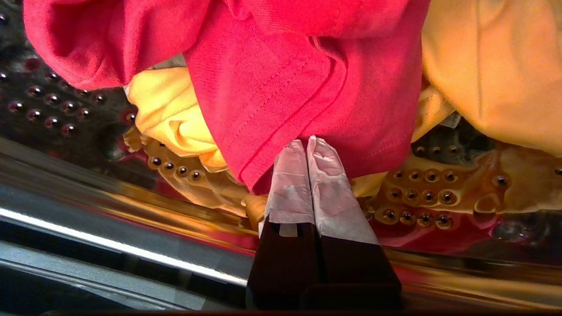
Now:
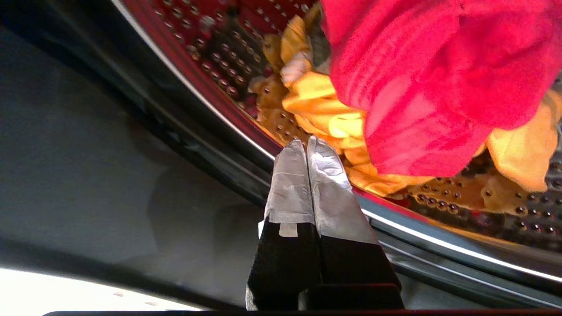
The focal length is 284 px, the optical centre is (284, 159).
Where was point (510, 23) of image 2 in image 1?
out of view
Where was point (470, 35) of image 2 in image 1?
out of view
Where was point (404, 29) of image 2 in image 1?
out of view
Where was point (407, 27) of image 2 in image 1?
out of view
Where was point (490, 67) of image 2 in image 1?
out of view
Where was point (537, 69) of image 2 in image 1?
out of view
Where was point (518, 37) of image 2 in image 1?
out of view
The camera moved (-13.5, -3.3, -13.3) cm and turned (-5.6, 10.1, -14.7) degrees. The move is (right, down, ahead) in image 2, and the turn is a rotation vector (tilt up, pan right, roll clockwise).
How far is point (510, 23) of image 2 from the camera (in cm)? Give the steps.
In image 1: out of view, so can't triangulate
Depth by eye ≈ 17.0 cm
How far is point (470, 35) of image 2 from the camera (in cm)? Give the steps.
In image 1: out of view, so can't triangulate
Depth by eye ≈ 17.8 cm
